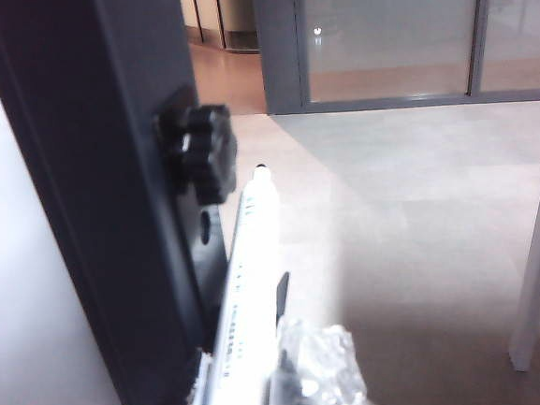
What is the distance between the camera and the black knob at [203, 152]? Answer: Approximately 0.09 metres.
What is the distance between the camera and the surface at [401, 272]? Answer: Approximately 1.42 metres.
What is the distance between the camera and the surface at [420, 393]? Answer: Approximately 1.06 metres.
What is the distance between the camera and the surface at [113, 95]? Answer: Approximately 0.08 metres.
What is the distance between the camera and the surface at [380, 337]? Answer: Approximately 1.20 metres.
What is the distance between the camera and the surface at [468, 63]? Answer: Approximately 2.64 metres.
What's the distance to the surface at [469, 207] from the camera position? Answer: Approximately 1.71 metres.
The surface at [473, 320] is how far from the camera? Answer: Approximately 1.22 metres.
